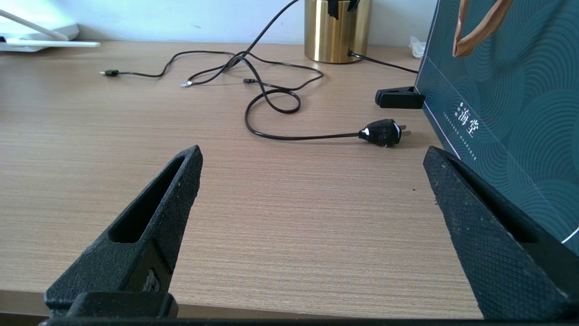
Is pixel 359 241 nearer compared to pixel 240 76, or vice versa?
pixel 359 241

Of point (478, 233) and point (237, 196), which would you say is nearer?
point (478, 233)

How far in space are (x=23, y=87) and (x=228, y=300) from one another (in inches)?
19.44

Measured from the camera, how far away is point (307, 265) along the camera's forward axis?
0.207 m

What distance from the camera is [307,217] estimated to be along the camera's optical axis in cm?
24.2

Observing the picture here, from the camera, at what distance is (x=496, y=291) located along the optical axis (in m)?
0.077

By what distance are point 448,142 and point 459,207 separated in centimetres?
24.6

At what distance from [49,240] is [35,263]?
0.064ft

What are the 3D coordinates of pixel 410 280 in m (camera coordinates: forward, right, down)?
(0.196, 0.082, 0.078)

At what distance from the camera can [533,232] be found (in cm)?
7.4

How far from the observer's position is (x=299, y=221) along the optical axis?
238 millimetres

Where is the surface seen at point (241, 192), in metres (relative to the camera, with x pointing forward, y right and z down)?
(0.265, -0.043, 0.025)

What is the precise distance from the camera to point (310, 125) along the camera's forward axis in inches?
13.99

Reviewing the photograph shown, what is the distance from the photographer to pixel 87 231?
0.232m

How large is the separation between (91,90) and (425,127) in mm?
473

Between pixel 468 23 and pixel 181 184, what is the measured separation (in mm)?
298

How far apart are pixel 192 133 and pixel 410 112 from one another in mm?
274

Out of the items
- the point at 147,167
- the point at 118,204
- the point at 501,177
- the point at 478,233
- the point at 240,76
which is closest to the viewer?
the point at 478,233

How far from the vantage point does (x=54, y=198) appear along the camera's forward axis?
261mm

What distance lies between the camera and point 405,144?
0.323 metres

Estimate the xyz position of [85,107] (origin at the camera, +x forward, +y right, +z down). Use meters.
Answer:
(0.395, -0.277, -0.077)

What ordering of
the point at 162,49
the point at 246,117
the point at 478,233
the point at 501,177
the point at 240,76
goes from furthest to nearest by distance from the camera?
the point at 162,49 > the point at 240,76 > the point at 246,117 > the point at 501,177 > the point at 478,233
